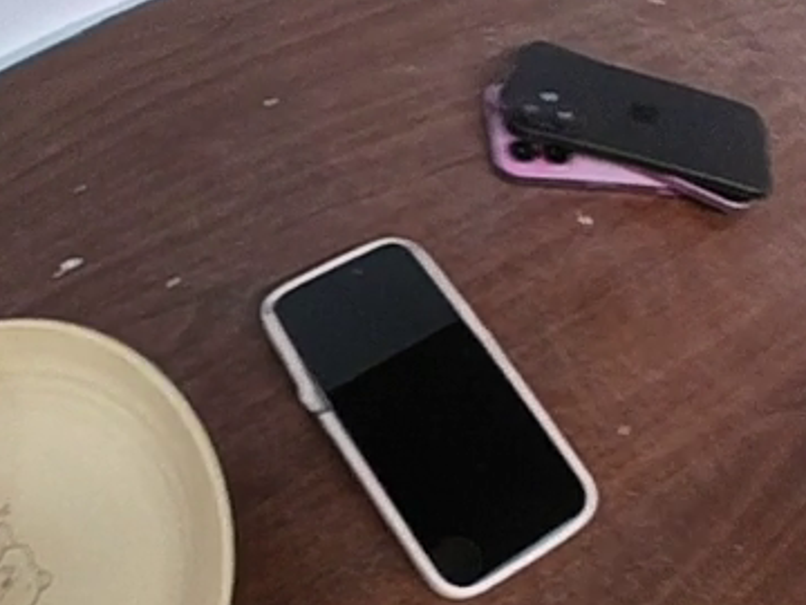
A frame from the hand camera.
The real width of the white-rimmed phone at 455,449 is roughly 8 centimeters.
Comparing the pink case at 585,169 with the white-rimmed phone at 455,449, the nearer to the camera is the white-rimmed phone.
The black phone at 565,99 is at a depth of 37 centimeters.
